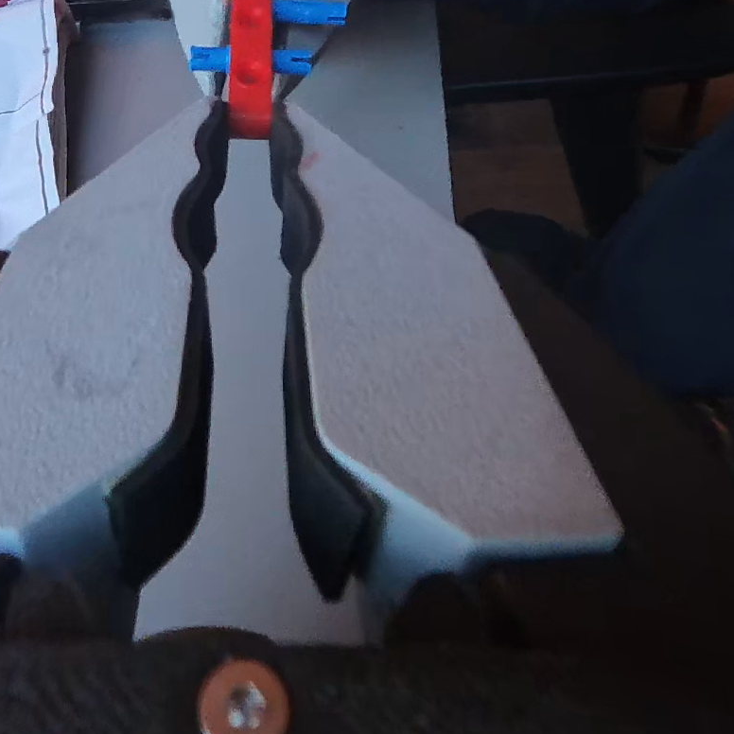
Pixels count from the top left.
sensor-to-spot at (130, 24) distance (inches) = 12.9
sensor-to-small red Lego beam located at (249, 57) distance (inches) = 5.3
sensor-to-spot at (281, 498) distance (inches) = 7.8
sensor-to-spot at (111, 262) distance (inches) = 3.5
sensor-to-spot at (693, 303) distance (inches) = 9.7
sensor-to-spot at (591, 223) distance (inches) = 21.9
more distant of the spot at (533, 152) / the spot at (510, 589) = spot at (533, 152)
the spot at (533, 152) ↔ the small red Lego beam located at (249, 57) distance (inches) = 49.5
